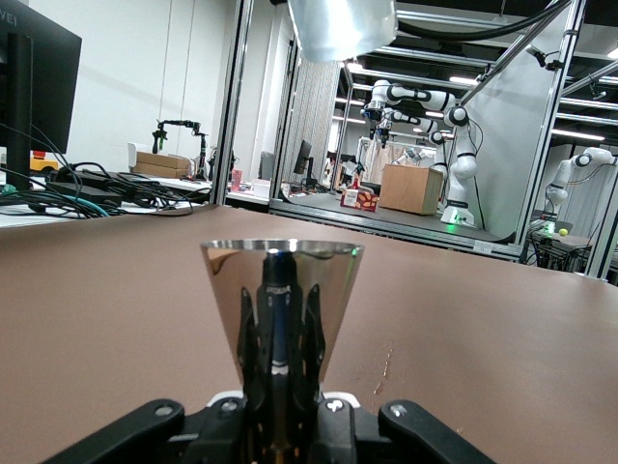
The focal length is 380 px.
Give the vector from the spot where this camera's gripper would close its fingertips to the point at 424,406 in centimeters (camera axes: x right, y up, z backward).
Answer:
(9.5, -6.6, -11.6)

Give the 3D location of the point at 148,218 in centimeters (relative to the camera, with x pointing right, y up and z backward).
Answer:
(-36.1, 3.8, -81.9)

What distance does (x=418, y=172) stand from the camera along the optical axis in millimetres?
2631

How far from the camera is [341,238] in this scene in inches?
40.33

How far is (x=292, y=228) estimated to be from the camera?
3.379ft

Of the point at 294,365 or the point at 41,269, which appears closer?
the point at 294,365

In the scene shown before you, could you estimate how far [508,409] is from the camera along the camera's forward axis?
11.64 inches

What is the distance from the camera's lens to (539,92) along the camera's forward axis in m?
1.826

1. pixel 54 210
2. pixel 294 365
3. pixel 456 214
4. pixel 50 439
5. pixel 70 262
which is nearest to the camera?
pixel 294 365

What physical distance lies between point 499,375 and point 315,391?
315 millimetres

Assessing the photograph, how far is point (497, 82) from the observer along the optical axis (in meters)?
2.606

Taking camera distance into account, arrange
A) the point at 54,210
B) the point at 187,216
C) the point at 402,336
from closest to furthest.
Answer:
the point at 402,336 < the point at 54,210 < the point at 187,216

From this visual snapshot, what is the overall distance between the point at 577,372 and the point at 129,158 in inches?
99.85

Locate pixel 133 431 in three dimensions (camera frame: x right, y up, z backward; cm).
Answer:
(-4.9, -5.4, -10.2)

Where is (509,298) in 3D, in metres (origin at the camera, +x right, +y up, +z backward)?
(0.353, -0.111, -0.666)

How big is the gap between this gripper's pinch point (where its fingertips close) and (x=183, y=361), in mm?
153

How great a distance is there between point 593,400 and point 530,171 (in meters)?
1.671

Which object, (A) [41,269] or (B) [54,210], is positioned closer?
(A) [41,269]

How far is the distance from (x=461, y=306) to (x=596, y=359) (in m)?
0.169

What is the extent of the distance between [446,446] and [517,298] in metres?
0.672

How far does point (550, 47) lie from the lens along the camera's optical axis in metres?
1.759

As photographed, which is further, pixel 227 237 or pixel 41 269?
pixel 227 237

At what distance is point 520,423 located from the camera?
0.914ft

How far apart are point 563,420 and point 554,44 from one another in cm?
199.5

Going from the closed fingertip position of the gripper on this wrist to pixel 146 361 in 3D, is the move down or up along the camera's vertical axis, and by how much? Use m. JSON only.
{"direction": "down", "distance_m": 0.030}

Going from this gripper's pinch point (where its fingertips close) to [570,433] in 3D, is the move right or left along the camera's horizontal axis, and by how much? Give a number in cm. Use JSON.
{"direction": "right", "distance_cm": 20.2}

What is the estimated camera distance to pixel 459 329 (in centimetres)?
46.0
